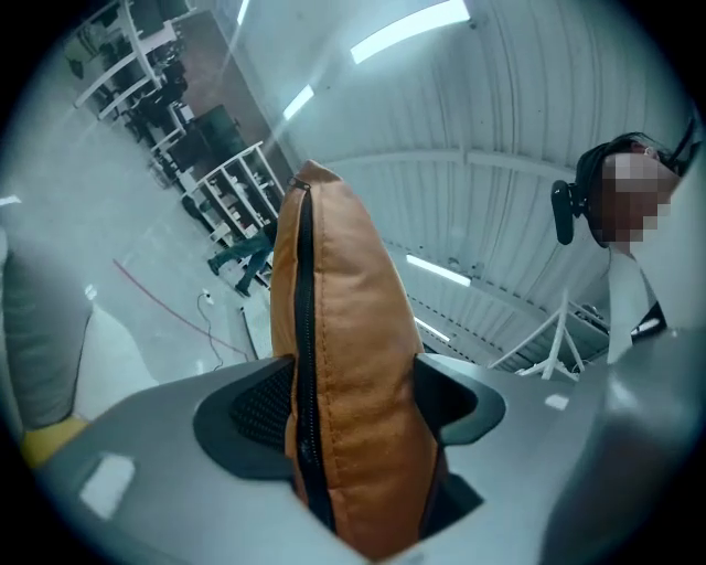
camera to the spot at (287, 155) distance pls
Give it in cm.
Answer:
Estimated at 354.1 centimeters.
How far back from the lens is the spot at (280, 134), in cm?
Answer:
The depth is 314.4 centimeters.
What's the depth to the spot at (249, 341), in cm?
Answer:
Roughly 149.8 centimeters.
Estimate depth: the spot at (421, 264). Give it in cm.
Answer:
About 274.0 centimeters.
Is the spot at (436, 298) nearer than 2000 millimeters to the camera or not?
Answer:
No
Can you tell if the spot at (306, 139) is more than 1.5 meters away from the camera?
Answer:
Yes
